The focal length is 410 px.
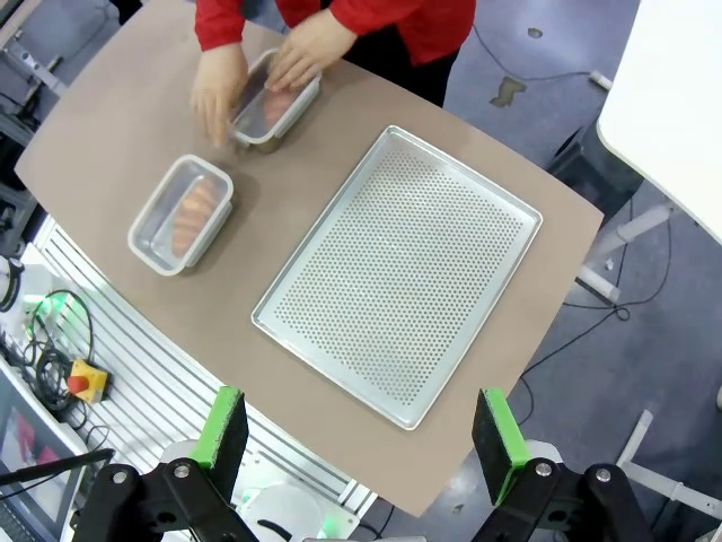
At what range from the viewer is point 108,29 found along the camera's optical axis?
6.066 ft

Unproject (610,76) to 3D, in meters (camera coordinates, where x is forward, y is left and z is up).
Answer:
(1.643, -1.283, 1.043)

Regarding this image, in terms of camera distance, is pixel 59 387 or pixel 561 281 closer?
pixel 561 281

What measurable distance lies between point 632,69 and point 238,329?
38.30 inches

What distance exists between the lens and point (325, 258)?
0.64 metres

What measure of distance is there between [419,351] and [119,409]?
672 mm

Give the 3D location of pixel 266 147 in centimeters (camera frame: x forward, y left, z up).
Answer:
(65.7, 16.2, 22.3)

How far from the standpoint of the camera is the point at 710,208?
0.61 m

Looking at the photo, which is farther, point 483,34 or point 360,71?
point 483,34

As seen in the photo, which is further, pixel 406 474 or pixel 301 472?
pixel 301 472

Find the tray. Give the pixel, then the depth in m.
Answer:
[396,272], 0.633 m

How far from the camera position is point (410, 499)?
1.873ft

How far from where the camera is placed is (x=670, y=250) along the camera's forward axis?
1457 mm

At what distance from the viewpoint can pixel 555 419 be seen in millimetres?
1385

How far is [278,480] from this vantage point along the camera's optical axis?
0.70 meters

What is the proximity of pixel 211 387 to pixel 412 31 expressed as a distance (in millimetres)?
809

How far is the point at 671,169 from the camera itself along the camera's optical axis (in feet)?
2.08

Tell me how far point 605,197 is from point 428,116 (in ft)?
2.84
